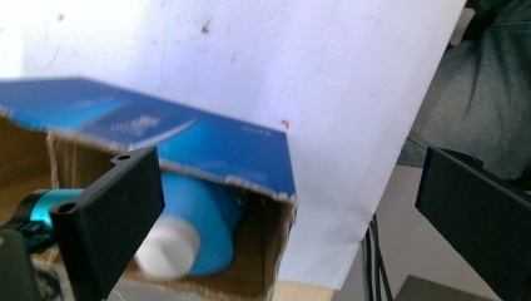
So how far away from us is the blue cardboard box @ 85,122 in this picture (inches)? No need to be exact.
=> ~7 inches.
